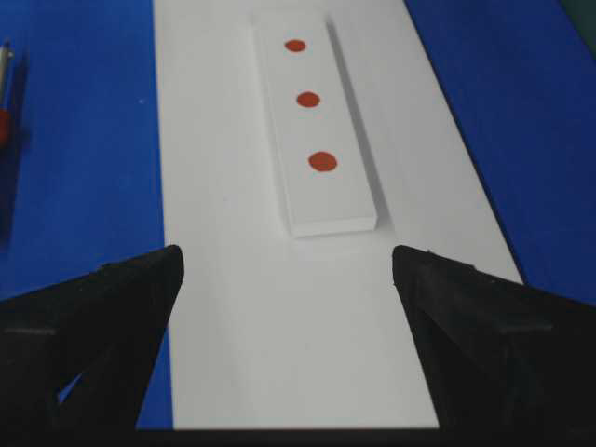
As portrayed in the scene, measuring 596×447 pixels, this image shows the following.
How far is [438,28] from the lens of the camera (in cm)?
52.3

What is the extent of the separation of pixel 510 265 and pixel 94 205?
0.277m

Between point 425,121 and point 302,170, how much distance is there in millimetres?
116

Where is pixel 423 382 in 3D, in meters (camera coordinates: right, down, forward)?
(0.072, 0.084, 0.339)

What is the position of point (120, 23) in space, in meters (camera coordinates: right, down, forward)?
(-0.151, -0.181, 0.526)

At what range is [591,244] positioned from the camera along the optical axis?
39.5cm

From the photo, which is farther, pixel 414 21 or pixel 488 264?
pixel 414 21

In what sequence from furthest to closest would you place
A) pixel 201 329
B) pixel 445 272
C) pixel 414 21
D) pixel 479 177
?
pixel 414 21, pixel 479 177, pixel 201 329, pixel 445 272

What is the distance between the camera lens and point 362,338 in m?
0.355

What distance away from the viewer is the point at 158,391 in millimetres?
339

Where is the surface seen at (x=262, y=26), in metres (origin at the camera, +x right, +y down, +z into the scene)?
(-0.026, -0.165, 0.487)

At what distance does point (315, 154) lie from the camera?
41.1 centimetres

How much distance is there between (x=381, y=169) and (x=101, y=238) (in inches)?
7.74

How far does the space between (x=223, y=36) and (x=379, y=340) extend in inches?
11.90

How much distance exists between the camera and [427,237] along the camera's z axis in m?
0.396

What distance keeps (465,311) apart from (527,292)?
0.011m

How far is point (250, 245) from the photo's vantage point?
0.393 meters

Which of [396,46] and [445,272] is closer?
[445,272]

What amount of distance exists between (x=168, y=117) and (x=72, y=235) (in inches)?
4.71

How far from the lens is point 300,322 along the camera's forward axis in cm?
36.1

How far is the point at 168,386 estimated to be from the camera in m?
0.340

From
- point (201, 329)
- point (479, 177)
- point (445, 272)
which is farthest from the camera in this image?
point (479, 177)

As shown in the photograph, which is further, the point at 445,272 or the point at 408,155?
the point at 408,155
